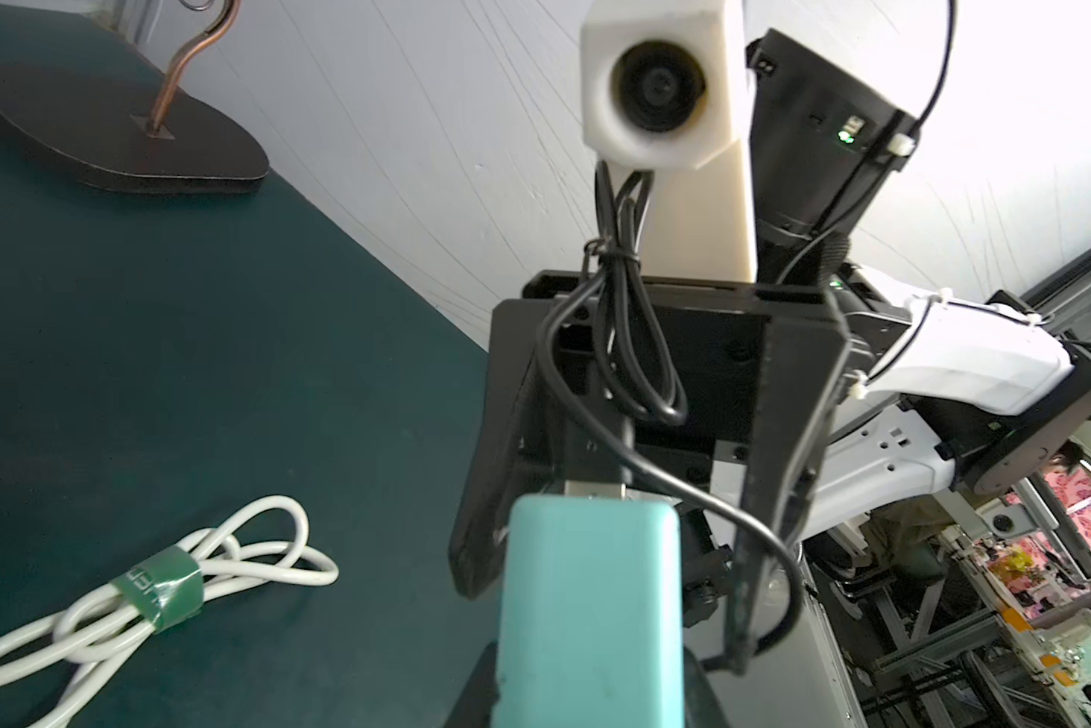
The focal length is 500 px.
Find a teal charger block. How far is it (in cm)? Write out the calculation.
Location: (587, 717)
Opposite edges: (497, 673), (683, 674)
Apparent span = √((683 − 497)² + (674 − 673)²) = 186 px
Physical span ≈ 2.7 cm
Distance = focal length × physical span / apparent span = 500 × 2.7 / 186 = 7.3 cm
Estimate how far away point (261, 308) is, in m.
0.442
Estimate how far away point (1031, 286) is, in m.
0.640
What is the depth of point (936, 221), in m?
0.609
